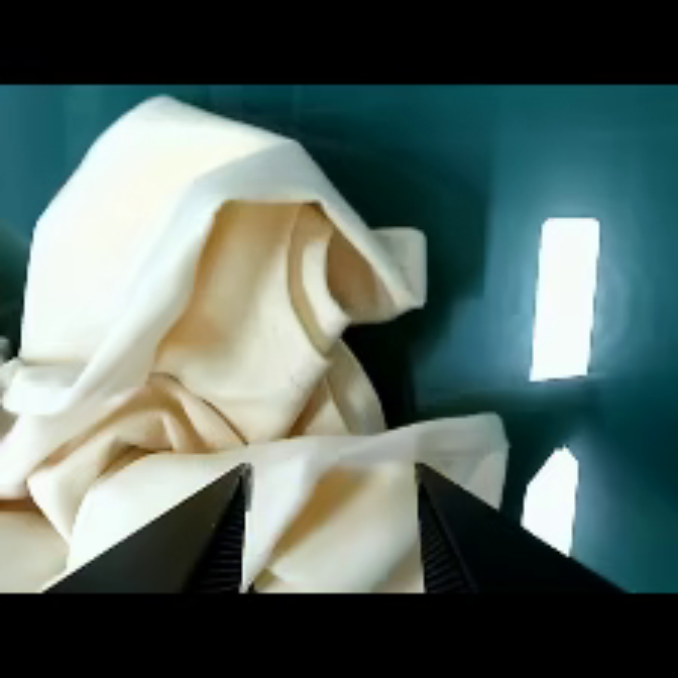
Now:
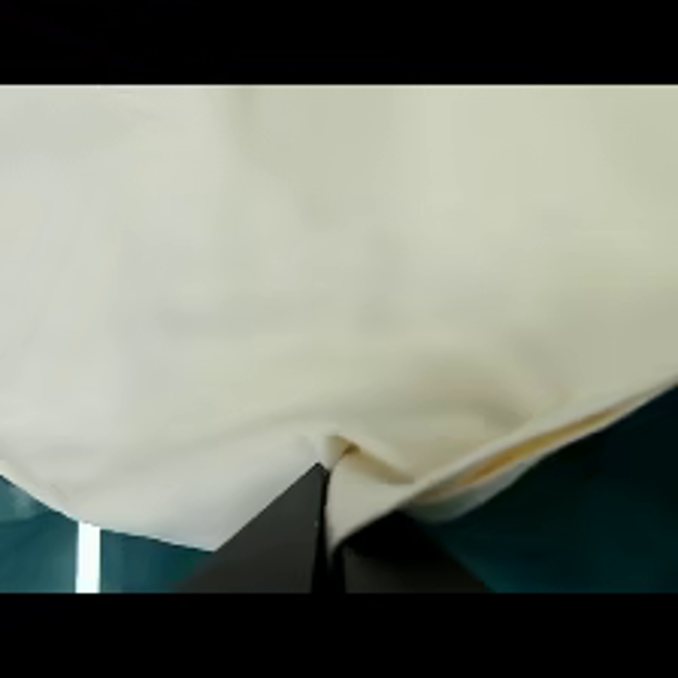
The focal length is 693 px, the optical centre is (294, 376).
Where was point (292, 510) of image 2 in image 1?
on the gripper
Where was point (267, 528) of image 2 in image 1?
on the gripper
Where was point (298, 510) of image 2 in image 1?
on the gripper
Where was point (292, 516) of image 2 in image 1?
on the gripper
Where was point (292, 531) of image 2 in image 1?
on the gripper
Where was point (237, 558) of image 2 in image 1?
on the gripper
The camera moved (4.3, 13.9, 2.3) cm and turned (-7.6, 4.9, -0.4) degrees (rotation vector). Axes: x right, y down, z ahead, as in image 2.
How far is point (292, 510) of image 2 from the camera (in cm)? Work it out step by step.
Same point in image 1: it moves with the camera, so can't triangulate
Depth by eye ~ 13.7 cm
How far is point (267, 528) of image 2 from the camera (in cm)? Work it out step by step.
Same point in image 1: it moves with the camera, so can't triangulate
Depth by eye ~ 12.8 cm
